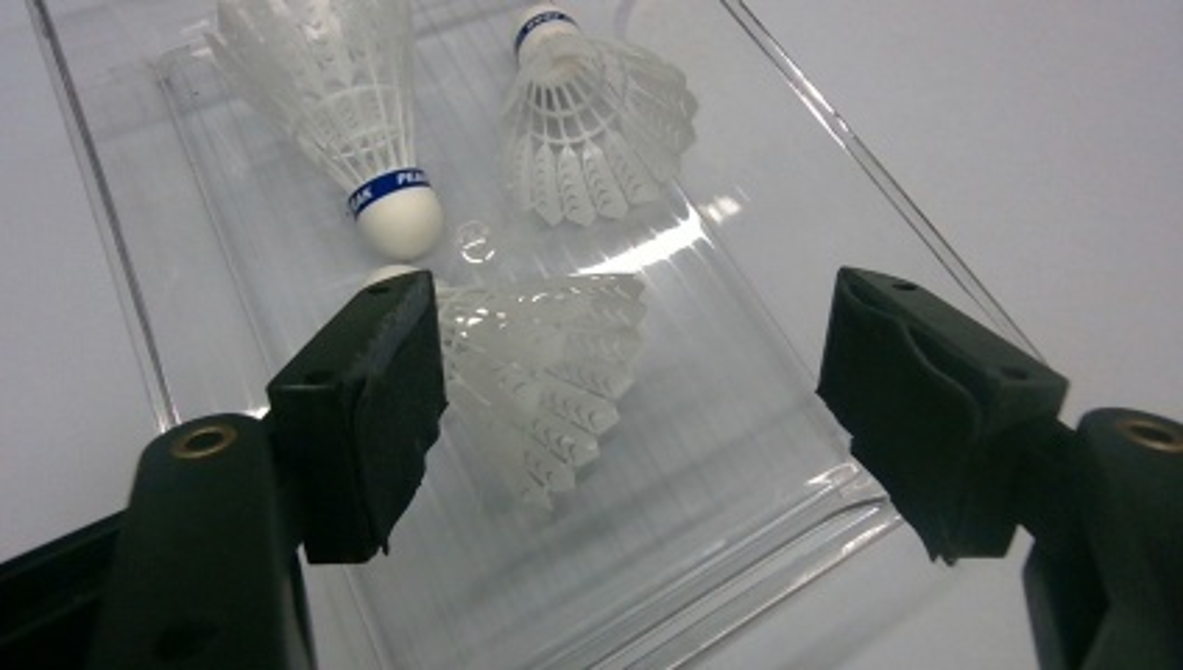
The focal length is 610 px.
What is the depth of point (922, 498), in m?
0.085
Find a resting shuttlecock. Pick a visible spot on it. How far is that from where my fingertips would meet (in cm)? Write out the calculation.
Where the fingertips would meet: pixel (646, 369), depth ≈ 11.2 cm
Resting shuttlecock: pixel (573, 118), depth ≈ 21.1 cm
Ahead = object depth − fingertip depth = 21.1 − 11.2 = 9.9 cm
Right of the fingertips ≈ -1.6 cm
Down from the fingertips ≈ -8.2 cm
Distance = √(ahead² + right² + down²) = √(9.9² + (-1.6)² + (-8.2)²) = 13.0 cm
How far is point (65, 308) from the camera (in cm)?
18.7
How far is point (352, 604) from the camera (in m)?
0.162
